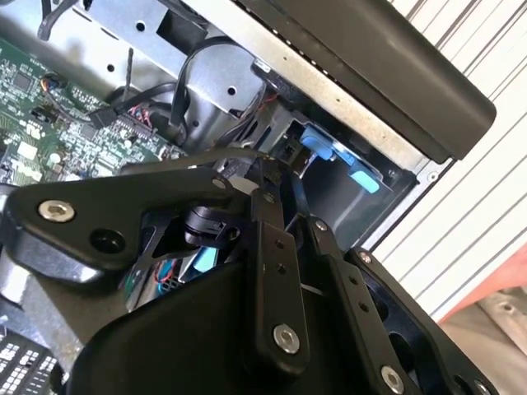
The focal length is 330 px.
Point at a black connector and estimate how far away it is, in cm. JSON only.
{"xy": [103, 117], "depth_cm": 25.2}
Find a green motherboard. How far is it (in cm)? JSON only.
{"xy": [46, 147], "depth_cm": 28.0}
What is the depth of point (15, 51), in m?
0.250
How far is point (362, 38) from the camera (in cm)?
12.8
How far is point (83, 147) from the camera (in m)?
0.282
